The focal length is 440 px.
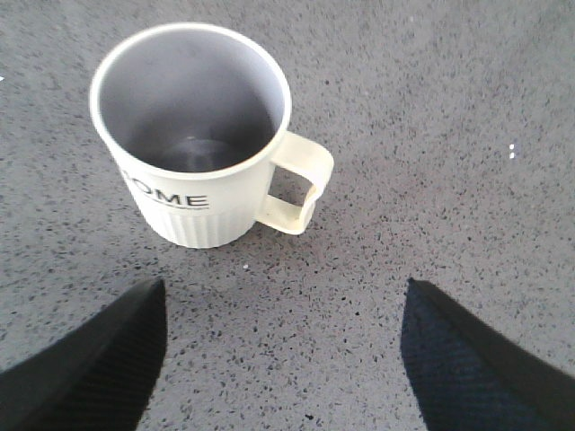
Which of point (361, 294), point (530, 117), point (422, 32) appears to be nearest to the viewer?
point (361, 294)

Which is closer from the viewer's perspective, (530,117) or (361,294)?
(361,294)

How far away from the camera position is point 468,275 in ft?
0.916

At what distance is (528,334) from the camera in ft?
0.875

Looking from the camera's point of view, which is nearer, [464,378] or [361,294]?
[464,378]

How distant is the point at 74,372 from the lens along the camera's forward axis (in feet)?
0.233

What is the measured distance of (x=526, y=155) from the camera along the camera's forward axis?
32.4 centimetres

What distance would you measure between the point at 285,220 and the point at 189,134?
0.089 m

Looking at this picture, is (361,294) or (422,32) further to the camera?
(422,32)

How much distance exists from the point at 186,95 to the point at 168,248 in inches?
3.51

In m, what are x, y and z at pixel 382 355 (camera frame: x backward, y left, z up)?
(-0.250, -0.055, -0.084)

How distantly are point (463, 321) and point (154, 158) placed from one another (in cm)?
22.5

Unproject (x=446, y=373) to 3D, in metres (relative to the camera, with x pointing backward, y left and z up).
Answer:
(-0.092, -0.034, -0.035)

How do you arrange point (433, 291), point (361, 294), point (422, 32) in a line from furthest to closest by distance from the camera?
1. point (422, 32)
2. point (361, 294)
3. point (433, 291)

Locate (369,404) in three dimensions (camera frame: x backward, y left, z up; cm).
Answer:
(-23.7, -4.5, -10.6)

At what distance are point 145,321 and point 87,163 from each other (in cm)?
20.8

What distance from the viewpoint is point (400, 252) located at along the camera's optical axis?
0.279 meters

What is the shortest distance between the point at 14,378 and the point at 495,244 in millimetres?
285

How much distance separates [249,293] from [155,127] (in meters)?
0.109

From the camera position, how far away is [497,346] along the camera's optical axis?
0.269 ft

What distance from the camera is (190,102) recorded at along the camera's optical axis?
0.252 metres

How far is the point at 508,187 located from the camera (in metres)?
0.311

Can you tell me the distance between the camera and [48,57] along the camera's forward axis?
310mm
